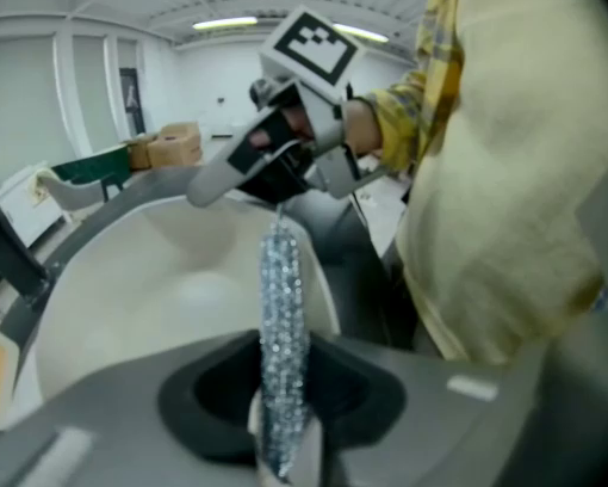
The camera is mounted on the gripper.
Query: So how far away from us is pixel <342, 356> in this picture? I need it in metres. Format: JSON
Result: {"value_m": 0.066}
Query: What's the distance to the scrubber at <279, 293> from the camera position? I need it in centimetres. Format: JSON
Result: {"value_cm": 8.8}
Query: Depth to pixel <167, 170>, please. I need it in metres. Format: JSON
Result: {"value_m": 0.354}
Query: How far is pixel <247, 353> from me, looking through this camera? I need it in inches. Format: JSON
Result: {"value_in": 2.9}
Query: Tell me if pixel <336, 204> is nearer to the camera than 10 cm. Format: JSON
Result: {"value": false}
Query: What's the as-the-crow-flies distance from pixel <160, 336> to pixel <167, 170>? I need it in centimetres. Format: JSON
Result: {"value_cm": 39.7}
